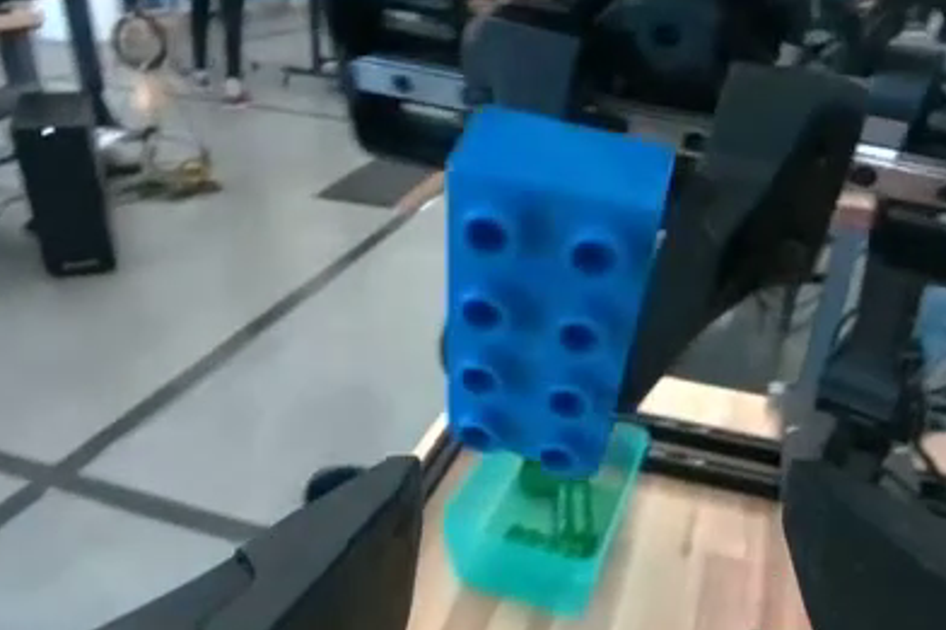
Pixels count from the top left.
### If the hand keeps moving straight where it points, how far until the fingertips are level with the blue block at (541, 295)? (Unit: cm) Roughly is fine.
Around 2cm.

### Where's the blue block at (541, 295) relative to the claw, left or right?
Left.

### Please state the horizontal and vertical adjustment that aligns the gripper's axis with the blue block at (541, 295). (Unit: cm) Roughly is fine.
1cm left, 2cm up.

